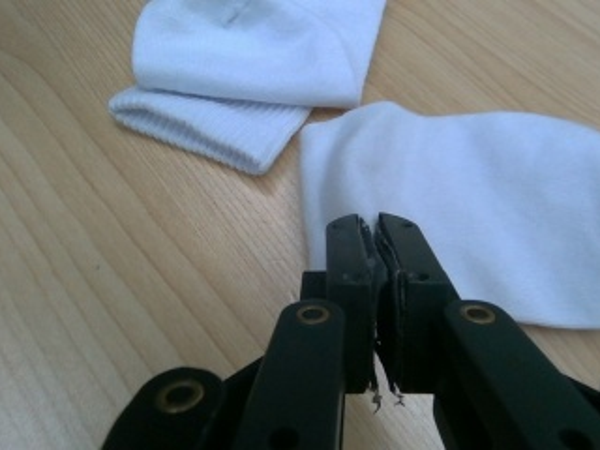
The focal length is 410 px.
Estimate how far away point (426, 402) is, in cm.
12.7
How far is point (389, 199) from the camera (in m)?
0.135
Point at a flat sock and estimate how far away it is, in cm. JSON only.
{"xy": [520, 214], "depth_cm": 13.0}
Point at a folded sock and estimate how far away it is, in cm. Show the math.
Position in the image: (257, 57)
Endpoints: (137, 87), (362, 87)
Span in pixels = 362 - 137 = 225 px
True span ≈ 8.7 cm
Distance from the camera = focal length · true span / span in pixels = 410 · 8.7 / 225 = 15.9 cm
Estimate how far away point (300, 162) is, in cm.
15.6
